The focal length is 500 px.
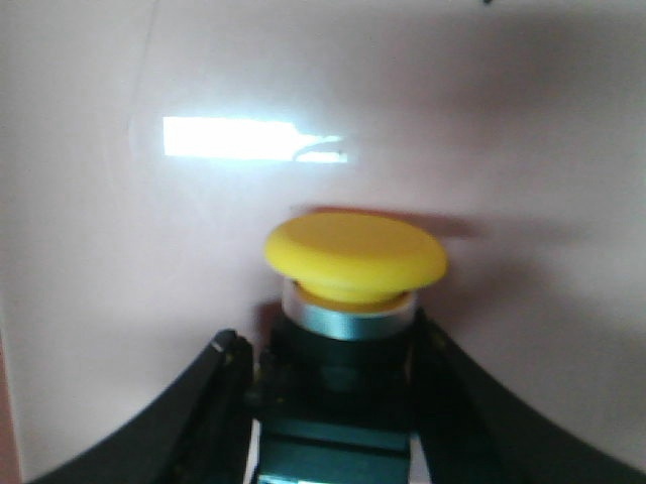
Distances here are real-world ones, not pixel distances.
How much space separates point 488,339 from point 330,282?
60mm

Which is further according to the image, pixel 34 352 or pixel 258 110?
pixel 34 352

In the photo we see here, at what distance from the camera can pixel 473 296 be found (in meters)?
0.133

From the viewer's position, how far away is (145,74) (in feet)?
0.423

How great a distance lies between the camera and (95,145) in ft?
0.441

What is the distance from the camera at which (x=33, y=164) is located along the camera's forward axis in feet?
0.451

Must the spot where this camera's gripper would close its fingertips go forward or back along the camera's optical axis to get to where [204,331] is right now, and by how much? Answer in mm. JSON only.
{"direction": "forward", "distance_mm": 27}

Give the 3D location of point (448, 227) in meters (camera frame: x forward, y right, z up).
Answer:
(0.130, 0.034, 0.001)

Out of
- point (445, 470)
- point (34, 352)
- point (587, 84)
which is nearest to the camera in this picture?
point (445, 470)

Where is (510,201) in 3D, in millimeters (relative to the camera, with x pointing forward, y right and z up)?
(127, 48, 7)

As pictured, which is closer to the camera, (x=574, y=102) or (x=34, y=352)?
(x=574, y=102)

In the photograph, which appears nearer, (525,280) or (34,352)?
(525,280)

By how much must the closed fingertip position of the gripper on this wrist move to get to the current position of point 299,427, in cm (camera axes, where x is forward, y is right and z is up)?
(-1.7, -0.7, -0.7)

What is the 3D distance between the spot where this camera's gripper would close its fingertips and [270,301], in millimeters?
31

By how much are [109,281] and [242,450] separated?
0.296 feet

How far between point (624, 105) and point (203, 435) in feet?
0.383

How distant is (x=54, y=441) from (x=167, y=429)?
0.108 m

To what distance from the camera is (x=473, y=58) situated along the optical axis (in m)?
0.120

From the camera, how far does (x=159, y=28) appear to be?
126 mm

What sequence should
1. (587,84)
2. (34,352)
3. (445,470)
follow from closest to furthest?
(445,470) < (587,84) < (34,352)

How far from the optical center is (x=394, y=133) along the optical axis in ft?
0.413

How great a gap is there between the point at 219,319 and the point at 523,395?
0.087 meters

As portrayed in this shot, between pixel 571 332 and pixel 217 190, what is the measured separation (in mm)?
102

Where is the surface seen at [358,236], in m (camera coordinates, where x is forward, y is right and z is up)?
(0.112, 0.009, -0.001)

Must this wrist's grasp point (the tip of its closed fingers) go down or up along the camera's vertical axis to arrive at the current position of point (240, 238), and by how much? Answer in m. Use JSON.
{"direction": "up", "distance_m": 0.030}

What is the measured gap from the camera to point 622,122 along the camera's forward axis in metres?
0.120

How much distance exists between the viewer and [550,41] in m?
0.117
